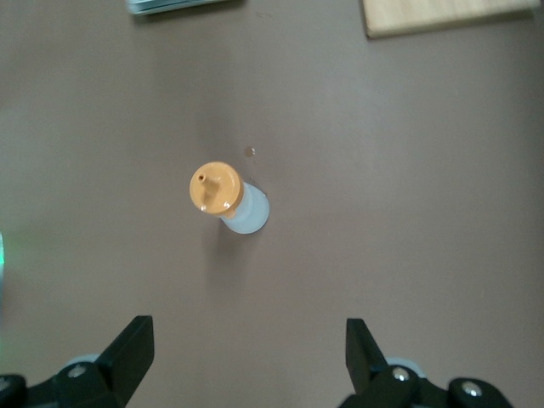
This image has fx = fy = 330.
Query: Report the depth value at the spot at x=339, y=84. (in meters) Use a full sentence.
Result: The distance between the camera and the spot at x=339, y=84 comes out to 0.499 m.
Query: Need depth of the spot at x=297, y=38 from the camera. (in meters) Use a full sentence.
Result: The spot at x=297, y=38 sits 0.519 m from the camera.
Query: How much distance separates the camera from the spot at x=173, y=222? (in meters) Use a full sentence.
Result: Relative to the camera, the spot at x=173, y=222 sits at a depth of 0.498 m.
